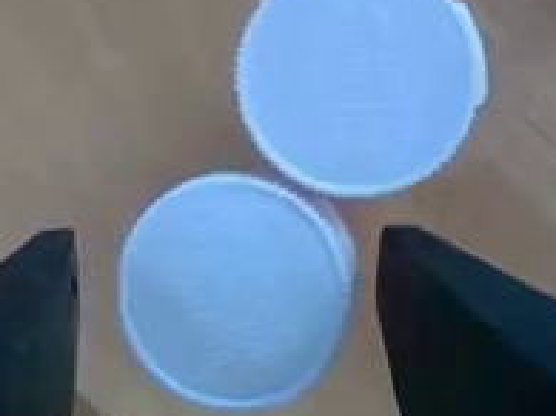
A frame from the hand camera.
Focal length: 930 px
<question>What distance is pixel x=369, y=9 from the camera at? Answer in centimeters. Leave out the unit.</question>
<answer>9.8</answer>
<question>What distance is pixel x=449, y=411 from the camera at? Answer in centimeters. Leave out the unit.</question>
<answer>9.3</answer>
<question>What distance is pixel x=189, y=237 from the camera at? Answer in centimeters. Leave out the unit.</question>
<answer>10.1</answer>
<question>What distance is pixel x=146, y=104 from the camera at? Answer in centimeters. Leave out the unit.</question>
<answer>16.3</answer>
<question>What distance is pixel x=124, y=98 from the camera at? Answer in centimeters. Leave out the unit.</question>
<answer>16.4</answer>
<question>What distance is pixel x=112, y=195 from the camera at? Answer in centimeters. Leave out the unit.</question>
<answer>16.5</answer>
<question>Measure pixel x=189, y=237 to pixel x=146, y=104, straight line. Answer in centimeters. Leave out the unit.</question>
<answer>6.7</answer>
